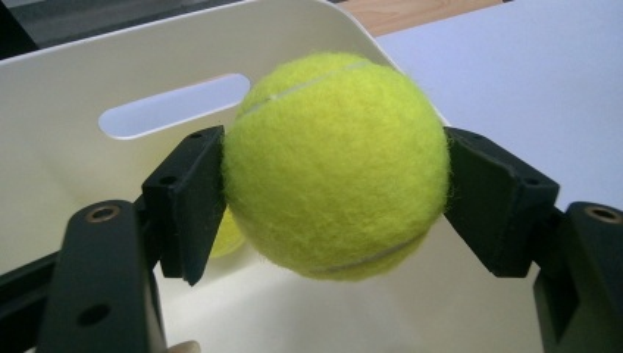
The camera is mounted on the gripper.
the ball at column 334, row 165 - width:
6.8 centimetres
nearest to cam (the ball at column 334, row 165|the bin at column 149, row 66):
The ball
